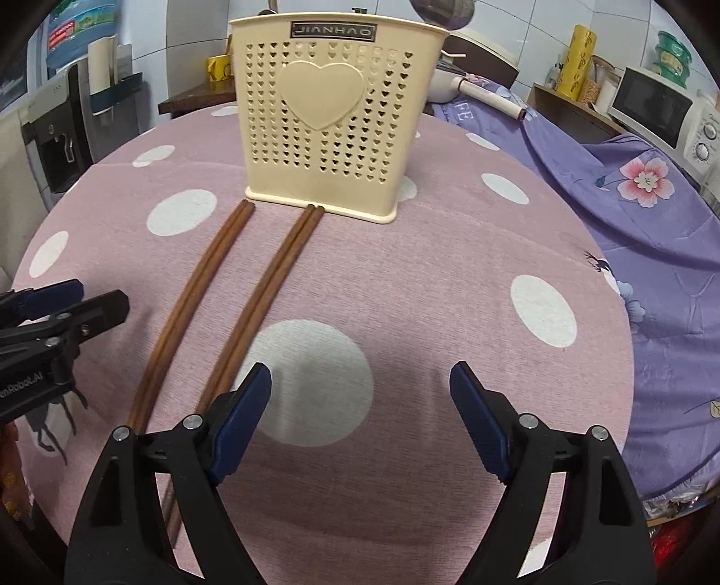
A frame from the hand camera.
Q1. Looking at this photo, is the spot at pixel (277, 76) or the spot at pixel (500, 268) farther from where the picture was taken?
A1. The spot at pixel (500, 268)

Q2. Looking at this photo, is the spot at pixel (247, 438) or the spot at pixel (314, 97) farther from where the picture was taken?
A2. The spot at pixel (314, 97)

Q3. Looking at this photo, is the spot at pixel (249, 491) or the spot at pixel (500, 298) farther from where the picture was taken?
A3. The spot at pixel (500, 298)

Q4. What's the range from the camera to the spot at pixel (280, 312)? A rough figure will do.
A4. Roughly 6 inches

